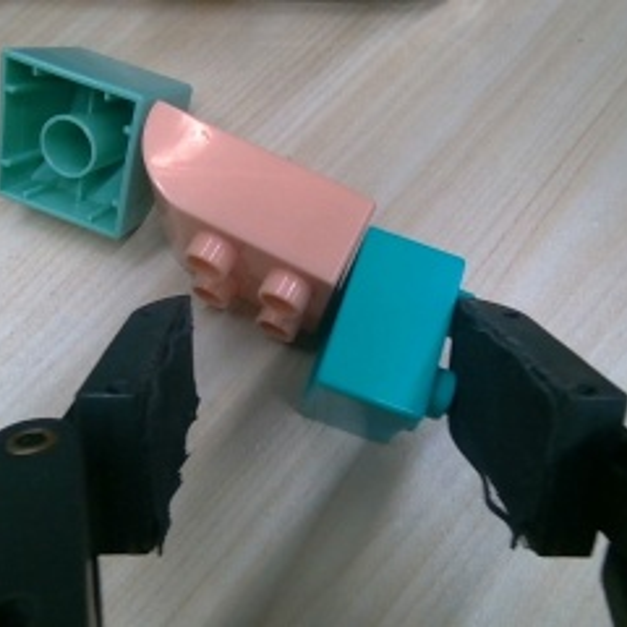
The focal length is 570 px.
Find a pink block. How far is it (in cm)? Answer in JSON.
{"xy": [265, 220], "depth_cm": 10.5}
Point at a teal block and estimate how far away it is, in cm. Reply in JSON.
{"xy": [380, 382], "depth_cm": 8.7}
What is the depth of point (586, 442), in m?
0.069
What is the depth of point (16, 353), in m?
0.126
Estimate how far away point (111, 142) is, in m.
0.124
